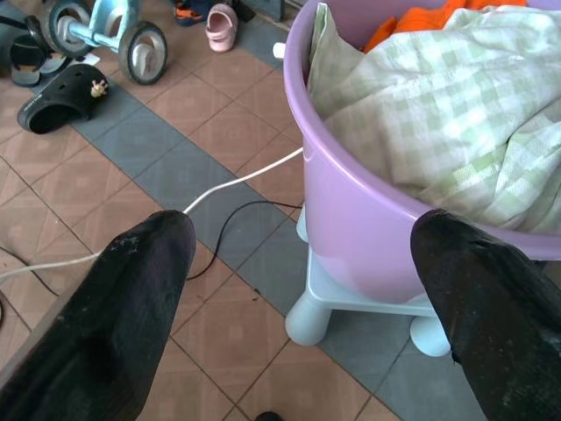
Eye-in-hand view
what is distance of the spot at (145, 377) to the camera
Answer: 7.2 cm from the camera.
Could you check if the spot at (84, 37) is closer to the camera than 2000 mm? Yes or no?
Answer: yes
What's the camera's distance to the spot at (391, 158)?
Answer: 28.2 cm, roughly.
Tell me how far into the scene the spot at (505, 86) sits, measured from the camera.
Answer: Depth: 26.9 cm.
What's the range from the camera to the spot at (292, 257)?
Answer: Looks like 85.1 cm.
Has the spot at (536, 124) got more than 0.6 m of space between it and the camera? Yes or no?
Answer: no
